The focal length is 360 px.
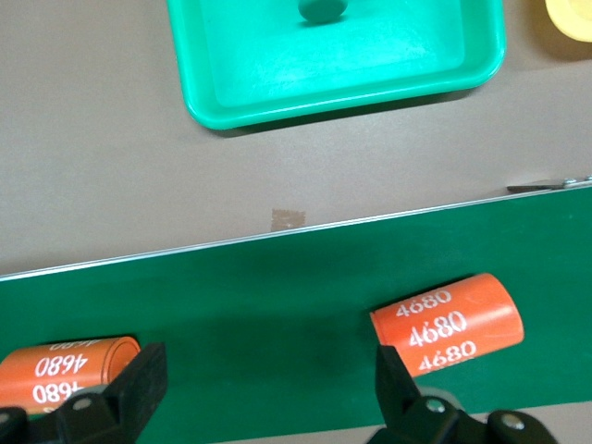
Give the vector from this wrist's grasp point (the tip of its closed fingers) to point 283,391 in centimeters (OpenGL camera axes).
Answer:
(0.0, -6.3, -9.7)

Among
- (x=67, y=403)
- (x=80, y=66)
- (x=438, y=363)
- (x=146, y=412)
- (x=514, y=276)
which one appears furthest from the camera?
(x=80, y=66)

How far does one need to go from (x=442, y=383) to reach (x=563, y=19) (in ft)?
0.909

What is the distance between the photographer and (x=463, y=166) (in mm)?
303

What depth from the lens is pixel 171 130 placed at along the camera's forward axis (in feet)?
1.036

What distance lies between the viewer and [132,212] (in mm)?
326

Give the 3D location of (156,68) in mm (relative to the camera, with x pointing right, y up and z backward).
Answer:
(-124, 135, -311)

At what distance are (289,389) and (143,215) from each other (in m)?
0.197

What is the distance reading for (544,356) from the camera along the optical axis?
0.804 feet

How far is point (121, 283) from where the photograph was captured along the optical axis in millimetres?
260

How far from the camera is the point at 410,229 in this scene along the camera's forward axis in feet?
0.796

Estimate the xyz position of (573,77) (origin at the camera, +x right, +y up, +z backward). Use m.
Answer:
(0.225, 0.119, -0.289)

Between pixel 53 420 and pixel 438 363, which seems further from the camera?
pixel 438 363

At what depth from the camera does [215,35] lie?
0.996ft

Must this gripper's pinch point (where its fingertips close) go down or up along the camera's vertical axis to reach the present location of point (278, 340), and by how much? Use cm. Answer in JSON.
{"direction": "down", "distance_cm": 2.5}

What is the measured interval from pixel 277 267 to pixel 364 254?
0.202 feet

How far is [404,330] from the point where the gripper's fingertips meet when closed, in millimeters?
96

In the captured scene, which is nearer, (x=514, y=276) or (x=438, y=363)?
(x=438, y=363)

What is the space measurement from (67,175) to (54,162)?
0.055 feet

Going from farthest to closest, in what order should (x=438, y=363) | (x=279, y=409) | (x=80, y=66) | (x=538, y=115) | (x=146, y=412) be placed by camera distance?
1. (x=80, y=66)
2. (x=538, y=115)
3. (x=279, y=409)
4. (x=438, y=363)
5. (x=146, y=412)

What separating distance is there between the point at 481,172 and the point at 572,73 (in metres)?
0.105

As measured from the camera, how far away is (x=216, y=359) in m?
0.262

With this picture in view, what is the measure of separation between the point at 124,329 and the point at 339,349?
6.25 inches

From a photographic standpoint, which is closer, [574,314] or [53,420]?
[53,420]

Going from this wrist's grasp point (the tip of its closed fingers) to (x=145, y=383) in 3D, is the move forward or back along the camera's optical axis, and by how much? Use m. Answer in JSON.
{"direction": "back", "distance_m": 0.034}

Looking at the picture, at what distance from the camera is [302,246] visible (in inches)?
9.80

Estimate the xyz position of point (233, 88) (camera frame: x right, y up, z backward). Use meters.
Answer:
(-0.056, 0.116, -0.307)
